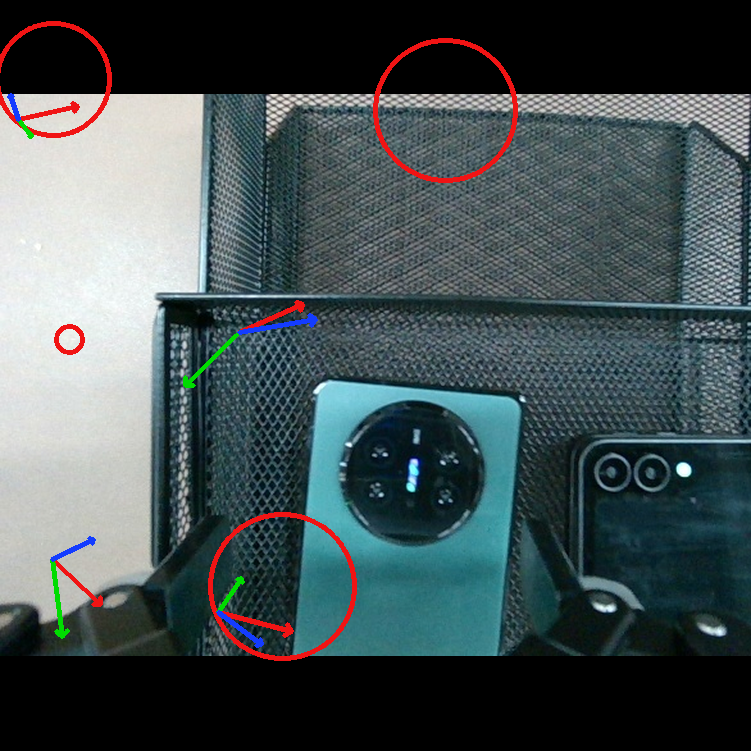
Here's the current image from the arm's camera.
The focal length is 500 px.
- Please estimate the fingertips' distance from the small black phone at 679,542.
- 10.0 cm.
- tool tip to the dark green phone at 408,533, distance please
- 0.9 cm.
